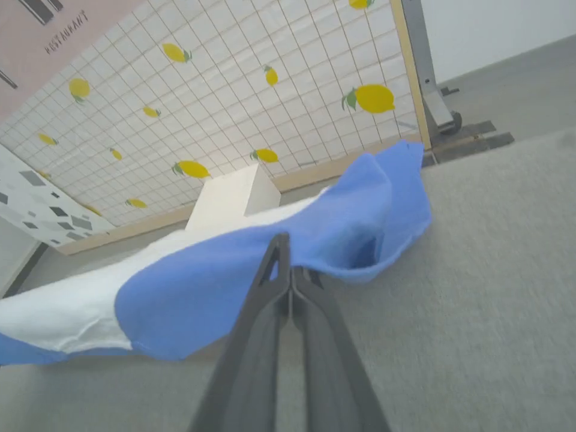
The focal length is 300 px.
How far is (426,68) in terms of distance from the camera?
0.769 meters

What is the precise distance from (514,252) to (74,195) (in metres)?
1.353

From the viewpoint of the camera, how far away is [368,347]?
20.2cm

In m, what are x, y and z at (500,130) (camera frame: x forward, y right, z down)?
(0.697, 0.505, -0.203)

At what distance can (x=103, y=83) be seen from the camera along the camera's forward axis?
742mm

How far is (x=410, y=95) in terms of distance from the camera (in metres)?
0.673

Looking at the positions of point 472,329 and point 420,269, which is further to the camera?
point 420,269

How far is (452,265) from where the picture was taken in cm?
21.4

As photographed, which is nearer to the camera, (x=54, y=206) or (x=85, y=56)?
(x=85, y=56)

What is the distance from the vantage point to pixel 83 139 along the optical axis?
0.896 m

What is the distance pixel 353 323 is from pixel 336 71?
59.7 centimetres

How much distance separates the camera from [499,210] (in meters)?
0.227

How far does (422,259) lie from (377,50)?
0.547 meters

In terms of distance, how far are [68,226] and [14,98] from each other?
0.653 metres

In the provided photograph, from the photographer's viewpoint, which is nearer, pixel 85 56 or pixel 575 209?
pixel 575 209

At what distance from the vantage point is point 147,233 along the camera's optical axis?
1.246m

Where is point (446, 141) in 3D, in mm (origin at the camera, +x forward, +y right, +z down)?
(752, 405, -189)
